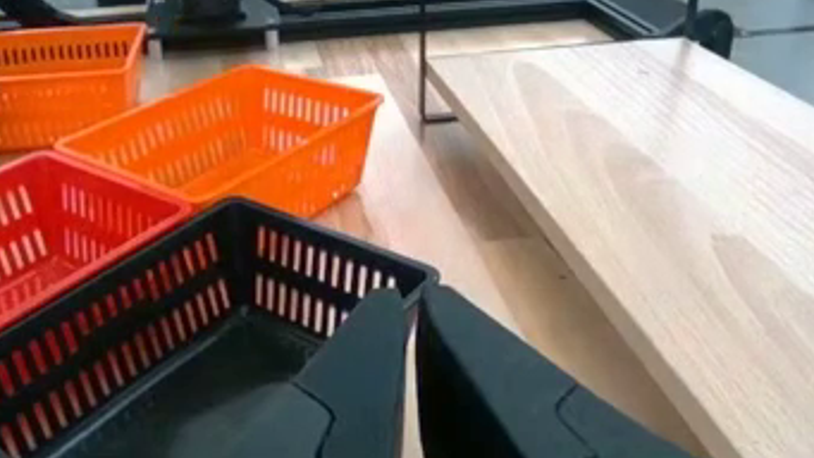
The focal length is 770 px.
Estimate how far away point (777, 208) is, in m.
0.389
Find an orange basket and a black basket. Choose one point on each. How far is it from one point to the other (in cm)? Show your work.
Orange basket: at (256, 134), depth ~ 57.1 cm
Black basket: at (122, 385), depth ~ 33.5 cm
Gap across the image ~ 13.0 cm
Depth gap = 57.1 - 33.5 = 23.6 cm
Straight-line distance = sqrt(gap across the image**2 + depth gap**2) = sqrt(13.0**2 + 23.6**2) = 26.9 cm
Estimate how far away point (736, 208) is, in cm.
38.9
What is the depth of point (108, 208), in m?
0.398
